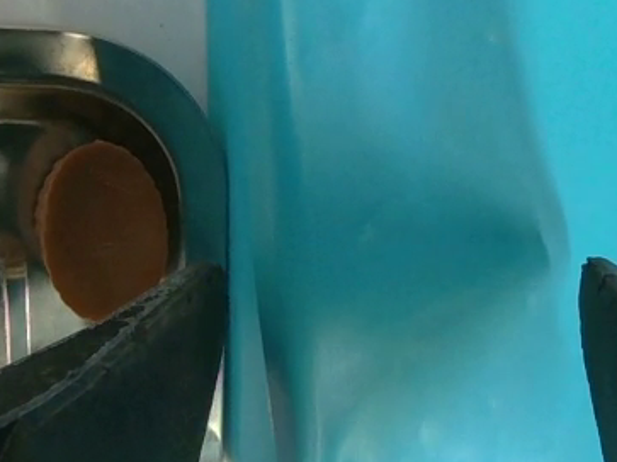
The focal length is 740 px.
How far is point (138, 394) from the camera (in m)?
0.099
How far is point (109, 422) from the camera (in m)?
0.090
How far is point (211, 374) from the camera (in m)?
0.135
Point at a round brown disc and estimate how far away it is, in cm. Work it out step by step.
Location: (99, 219)
Edges: (44, 260), (159, 193)
Size in pixels = √((159 - 44)² + (260 - 193)²) = 133 px
Actual size ≈ 2.6 cm
Distance = focal length · actual size / size in pixels = 740 · 2.6 / 133 = 14.5 cm
